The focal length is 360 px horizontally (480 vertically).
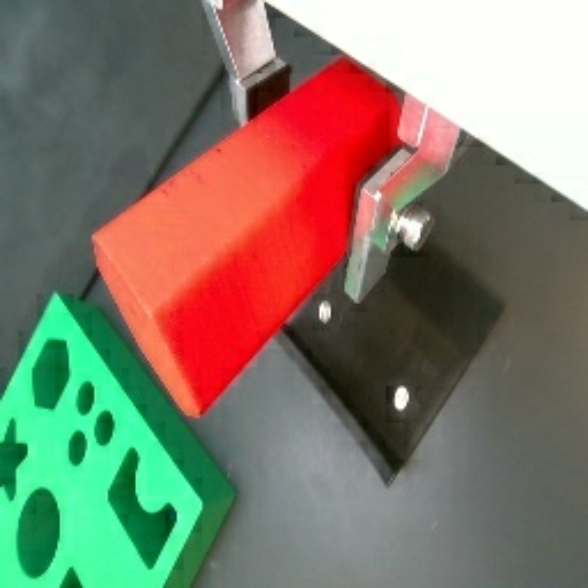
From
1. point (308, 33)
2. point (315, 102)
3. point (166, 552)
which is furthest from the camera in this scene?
point (308, 33)

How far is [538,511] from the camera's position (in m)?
0.223

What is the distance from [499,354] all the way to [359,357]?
0.315 feet

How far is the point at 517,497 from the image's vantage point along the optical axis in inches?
8.99

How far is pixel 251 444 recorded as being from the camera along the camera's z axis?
0.302 metres

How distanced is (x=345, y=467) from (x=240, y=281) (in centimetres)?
20.5

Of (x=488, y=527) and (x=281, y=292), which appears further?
(x=488, y=527)

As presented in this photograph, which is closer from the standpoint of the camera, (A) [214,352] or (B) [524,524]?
(A) [214,352]

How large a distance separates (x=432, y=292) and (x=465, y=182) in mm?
73

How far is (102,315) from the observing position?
38.8cm

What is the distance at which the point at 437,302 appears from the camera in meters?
0.260

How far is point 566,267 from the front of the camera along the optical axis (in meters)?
0.242

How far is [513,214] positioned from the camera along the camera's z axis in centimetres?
26.0

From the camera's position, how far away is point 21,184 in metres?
0.361

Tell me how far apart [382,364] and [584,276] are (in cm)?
13.9

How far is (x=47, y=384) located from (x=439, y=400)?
361 millimetres

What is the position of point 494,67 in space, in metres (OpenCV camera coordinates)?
(0.035, -0.029, 0.061)

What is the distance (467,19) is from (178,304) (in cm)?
7.4

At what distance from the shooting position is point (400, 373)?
0.262 m

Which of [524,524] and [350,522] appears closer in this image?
[524,524]

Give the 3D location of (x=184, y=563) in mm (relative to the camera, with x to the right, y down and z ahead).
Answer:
(-77, 151, 269)

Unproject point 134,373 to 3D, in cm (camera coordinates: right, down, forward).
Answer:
(-14.4, 5.4, 33.7)

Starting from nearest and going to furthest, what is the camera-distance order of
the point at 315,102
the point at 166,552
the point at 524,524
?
the point at 315,102 → the point at 524,524 → the point at 166,552
